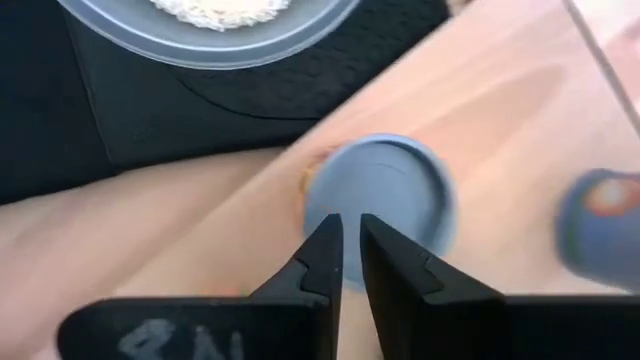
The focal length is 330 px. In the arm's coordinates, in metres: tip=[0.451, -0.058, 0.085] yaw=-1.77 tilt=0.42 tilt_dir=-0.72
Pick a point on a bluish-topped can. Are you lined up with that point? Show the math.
Bluish-topped can: pixel (389, 195)
Going straight down, the gripper lands at: (318, 217)
Error right in the picture ≈ 0.025 m
Error up in the picture ≈ 0.012 m
Picture right, in the arm's axes = (cos(yaw), sin(yaw)) = (cos(-1.77), sin(-1.77)) = (-0.198, -0.980)
Picture up, in the arm's axes = (-sin(yaw), cos(yaw)) = (0.980, -0.198)
Move = error right × picture right + error up × picture up = 0.025 × (-0.198, -0.980) + 0.012 × (0.980, -0.198) = (0.007, -0.027) m
Target = tip + move = (0.451, -0.058) + (0.007, -0.027) = (0.458, -0.085) m
Distance to move = √(0.007² + (-0.027)²) = 0.028 m
Lined up (within 0.02 m)? 0.028 ≥ 0.02, so no
